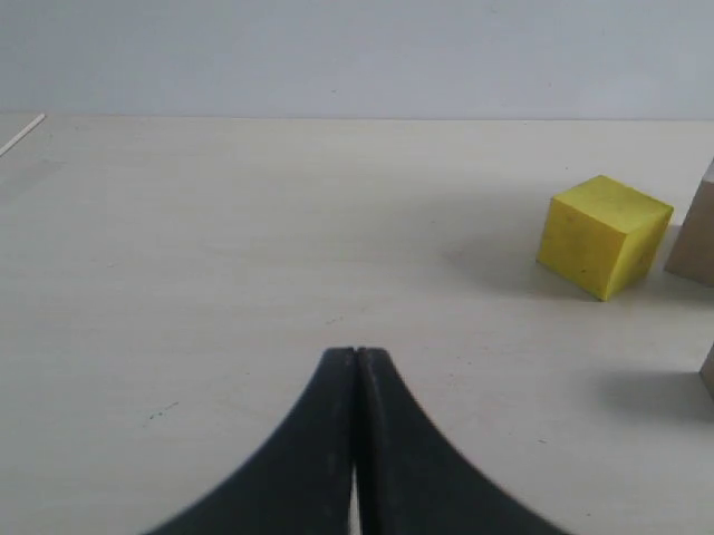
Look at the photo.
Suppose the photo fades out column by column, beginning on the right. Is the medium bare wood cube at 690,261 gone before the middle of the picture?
yes

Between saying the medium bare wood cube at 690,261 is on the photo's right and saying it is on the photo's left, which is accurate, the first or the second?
the first

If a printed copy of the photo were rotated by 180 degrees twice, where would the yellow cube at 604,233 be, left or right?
right

